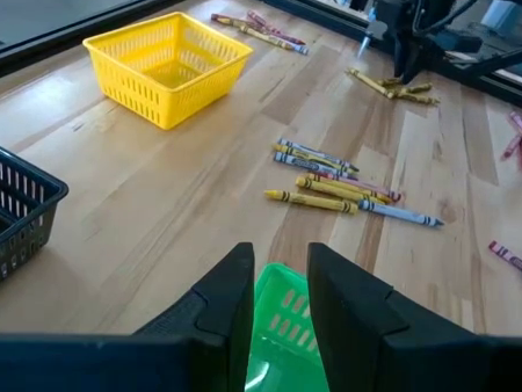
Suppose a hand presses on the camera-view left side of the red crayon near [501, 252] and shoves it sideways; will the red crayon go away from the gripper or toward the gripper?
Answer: Away from the gripper.
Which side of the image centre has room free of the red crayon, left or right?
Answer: Left.
